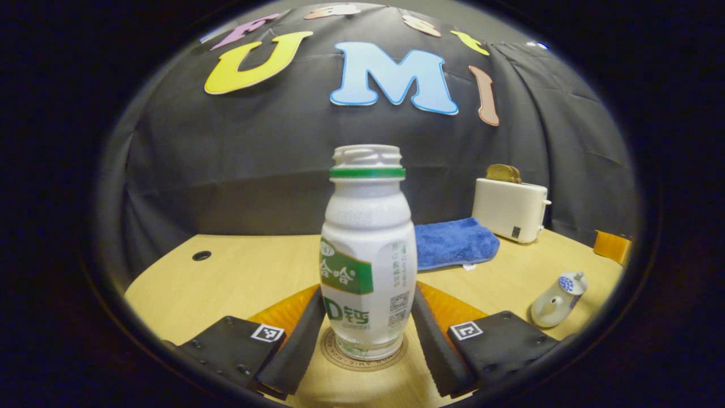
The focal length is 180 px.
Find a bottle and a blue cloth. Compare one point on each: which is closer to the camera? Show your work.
Bottle: at (369, 253), depth ≈ 7.9 cm
Blue cloth: at (456, 242), depth ≈ 30.7 cm
Compare the depths: 7.9 < 30.7
Closer: bottle
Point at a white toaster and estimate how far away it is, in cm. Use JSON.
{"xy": [510, 203], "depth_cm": 36.2}
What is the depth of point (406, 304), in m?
0.096
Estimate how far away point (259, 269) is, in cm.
27.0
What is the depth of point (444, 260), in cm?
27.0
